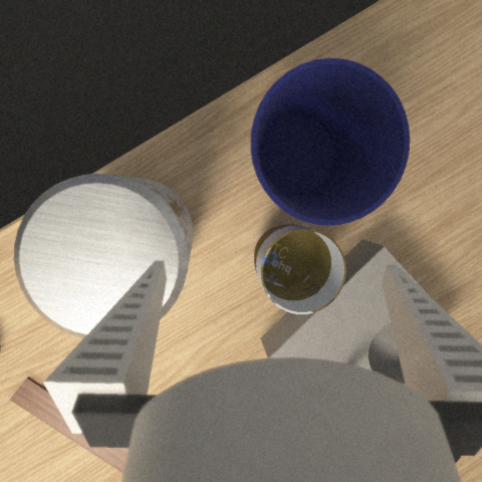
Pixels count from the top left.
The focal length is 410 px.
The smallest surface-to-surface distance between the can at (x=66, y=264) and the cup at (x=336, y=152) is 4 cm.
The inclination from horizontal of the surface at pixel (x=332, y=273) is 89 degrees.
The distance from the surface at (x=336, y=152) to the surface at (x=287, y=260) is 8 cm.
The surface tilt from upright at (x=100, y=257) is 90 degrees.
